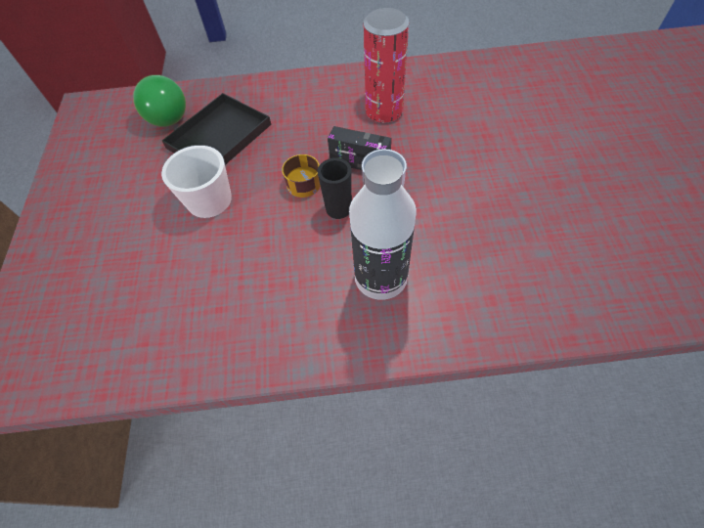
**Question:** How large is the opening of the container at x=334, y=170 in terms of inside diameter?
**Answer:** About 1 inch.

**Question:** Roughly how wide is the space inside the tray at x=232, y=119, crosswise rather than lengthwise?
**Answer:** About 3 inches.

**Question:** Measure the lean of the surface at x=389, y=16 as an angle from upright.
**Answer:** About 90 degrees.

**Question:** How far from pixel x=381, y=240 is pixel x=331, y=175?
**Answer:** About 6 inches.

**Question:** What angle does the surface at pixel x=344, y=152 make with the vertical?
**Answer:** About 0 degrees.

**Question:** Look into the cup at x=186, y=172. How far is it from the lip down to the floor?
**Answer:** About 2 inches.

